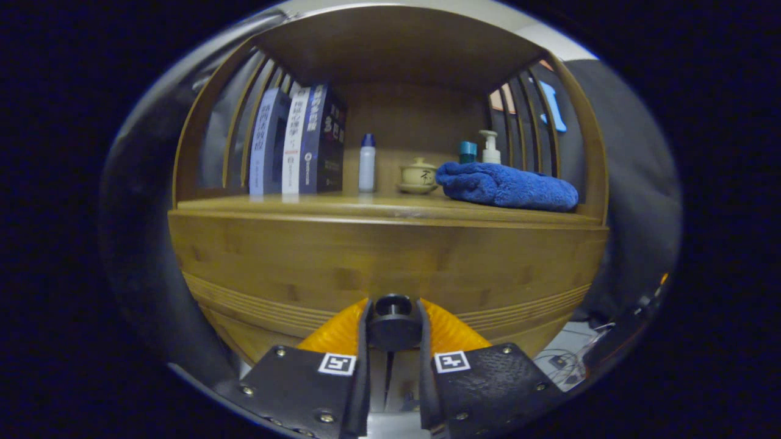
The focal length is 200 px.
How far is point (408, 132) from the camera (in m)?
0.45
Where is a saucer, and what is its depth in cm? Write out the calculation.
Pixel: (407, 188)
Edge pixels: (398, 188), (435, 189)
Size in the image = √((435 - 398)² + (189 - 188)²) = 37 px
True size ≈ 7.1 cm
Depth = focal length · true size / size in the image = 200 · 7.1 / 37 = 38.4 cm
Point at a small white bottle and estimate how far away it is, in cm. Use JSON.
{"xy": [367, 145], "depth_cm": 36.0}
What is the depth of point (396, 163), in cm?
46.9
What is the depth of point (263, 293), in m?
0.14
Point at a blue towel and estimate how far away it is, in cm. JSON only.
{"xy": [484, 183], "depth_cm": 19.7}
